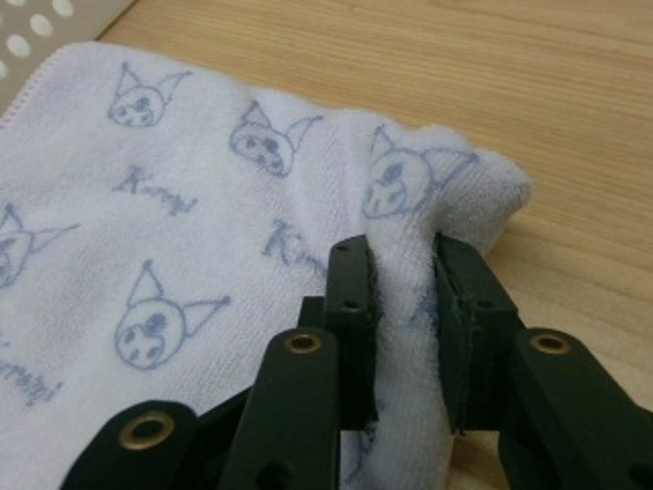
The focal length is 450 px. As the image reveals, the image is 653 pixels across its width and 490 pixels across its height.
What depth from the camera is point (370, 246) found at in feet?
0.306

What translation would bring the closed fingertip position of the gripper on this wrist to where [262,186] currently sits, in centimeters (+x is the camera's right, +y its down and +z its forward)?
(-3.5, -2.2, 1.1)

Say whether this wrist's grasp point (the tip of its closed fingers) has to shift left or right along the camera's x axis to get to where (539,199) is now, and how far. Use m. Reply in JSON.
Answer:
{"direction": "right", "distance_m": 0.045}

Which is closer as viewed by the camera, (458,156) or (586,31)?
(458,156)

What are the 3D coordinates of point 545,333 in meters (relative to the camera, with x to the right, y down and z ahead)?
(0.035, 0.014, 0.069)

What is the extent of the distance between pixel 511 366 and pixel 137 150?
12.6cm

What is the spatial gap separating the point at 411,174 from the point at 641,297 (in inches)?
2.68

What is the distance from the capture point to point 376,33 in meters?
0.184

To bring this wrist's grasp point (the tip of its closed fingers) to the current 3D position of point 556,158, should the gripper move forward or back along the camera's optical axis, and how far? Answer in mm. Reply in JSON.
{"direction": "forward", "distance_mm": 19}

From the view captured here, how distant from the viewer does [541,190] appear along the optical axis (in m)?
0.126

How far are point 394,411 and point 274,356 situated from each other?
0.093 ft

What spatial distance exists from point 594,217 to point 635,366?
41 millimetres

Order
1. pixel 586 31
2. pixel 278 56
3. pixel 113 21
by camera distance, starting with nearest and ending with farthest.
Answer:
pixel 586 31, pixel 278 56, pixel 113 21

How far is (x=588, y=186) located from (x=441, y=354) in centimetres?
7.8

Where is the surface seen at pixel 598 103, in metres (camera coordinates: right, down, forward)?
(0.088, -0.046, 0.135)

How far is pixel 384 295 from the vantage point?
88mm

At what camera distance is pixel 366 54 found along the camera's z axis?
0.179 metres

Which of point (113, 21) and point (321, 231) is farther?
point (113, 21)

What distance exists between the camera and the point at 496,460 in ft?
0.263

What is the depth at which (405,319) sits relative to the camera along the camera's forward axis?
8.5 cm

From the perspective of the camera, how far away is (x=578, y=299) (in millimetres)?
108

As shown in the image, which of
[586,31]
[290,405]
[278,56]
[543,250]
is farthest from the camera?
[278,56]

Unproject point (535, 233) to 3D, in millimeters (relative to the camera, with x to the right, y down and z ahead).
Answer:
(59, -3, 120)

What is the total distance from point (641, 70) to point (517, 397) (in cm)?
13.0

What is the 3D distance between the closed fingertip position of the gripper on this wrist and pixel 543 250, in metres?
0.043

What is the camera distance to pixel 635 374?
0.096m

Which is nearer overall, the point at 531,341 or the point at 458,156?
the point at 531,341
